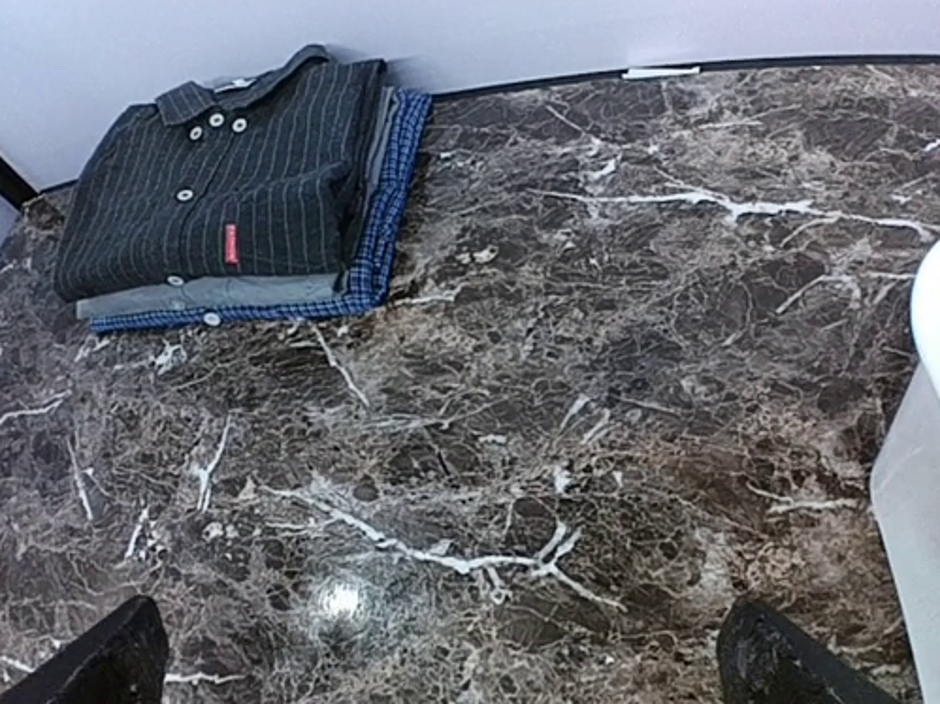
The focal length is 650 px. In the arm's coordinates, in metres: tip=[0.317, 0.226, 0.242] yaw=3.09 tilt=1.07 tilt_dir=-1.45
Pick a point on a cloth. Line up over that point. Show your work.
Cloth: pixel (225, 181)
Where the gripper would land: (586, 673)
Gap right in the picture ≈ -0.212 m
Gap up in the picture ≈ 0.318 m
Picture right, in the arm's axes = (cos(yaw), sin(yaw)) = (cos(3.09), sin(3.09)) = (-0.999, 0.052)
Picture up, in the arm's axes = (-sin(yaw), cos(yaw)) = (-0.052, -0.999)
Move = gap right * picture right + gap up * picture up = -0.212 * (-0.999, 0.052) + 0.318 * (-0.052, -0.999) = (0.195, -0.329) m
Target = tip + move = (0.317, 0.226) + (0.195, -0.329) = (0.512, -0.103) m
Length of the move = sqrt(0.195^2 + (-0.329)^2) = 0.382 m
Lined up before moving (within 0.02 m)? 0.382 >= 0.02, so no
